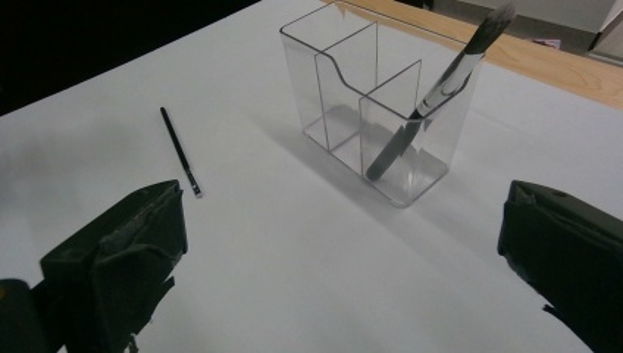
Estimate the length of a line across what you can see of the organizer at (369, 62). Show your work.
Physical span ≈ 13.1 cm
Edge pixels: (291, 75), (459, 134)
Span in pixels = sqrt((459 - 291)^2 + (134 - 75)^2) = 178 px
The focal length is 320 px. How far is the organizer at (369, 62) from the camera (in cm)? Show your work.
Distance = focal length * physical span / span in pixels = 320 * 13.1 / 178 = 23.6 cm
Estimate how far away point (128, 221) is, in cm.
6.7
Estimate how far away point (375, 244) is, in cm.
22.1
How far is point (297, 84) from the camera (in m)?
0.255
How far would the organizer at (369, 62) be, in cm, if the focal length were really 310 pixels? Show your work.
Distance = focal length * physical span / span in pixels = 310 * 13.1 / 178 = 22.8 cm
